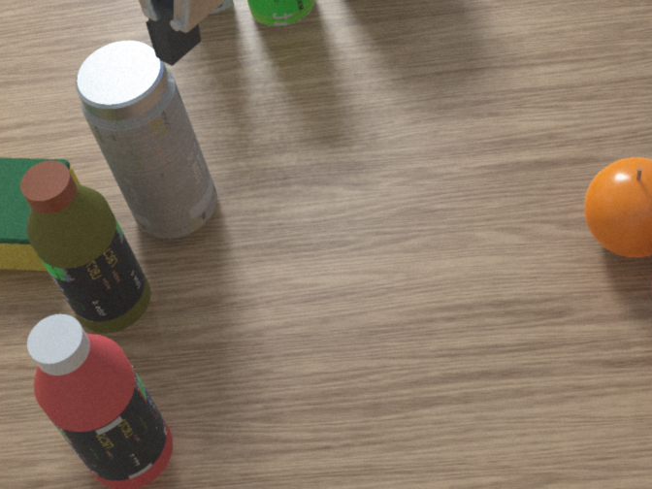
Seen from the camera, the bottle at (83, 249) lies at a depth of 70.1 centimeters.
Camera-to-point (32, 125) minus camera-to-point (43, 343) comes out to 28.6 centimeters.
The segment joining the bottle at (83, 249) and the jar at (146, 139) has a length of 7.9 centimeters.
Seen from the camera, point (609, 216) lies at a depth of 71.2 centimeters.
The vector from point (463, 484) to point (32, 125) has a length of 44.2 centimeters.
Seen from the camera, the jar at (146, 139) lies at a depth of 72.1 centimeters.
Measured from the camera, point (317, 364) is 73.9 centimeters away.
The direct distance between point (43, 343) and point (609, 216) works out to 34.5 centimeters.
